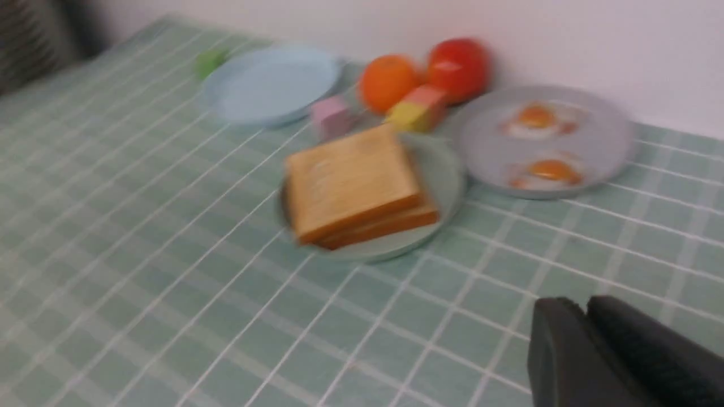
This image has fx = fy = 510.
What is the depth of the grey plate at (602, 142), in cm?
51.3
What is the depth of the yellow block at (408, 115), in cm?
57.2
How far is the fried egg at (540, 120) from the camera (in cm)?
53.8
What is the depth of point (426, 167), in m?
0.545
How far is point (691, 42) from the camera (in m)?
0.491
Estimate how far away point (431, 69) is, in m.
0.593
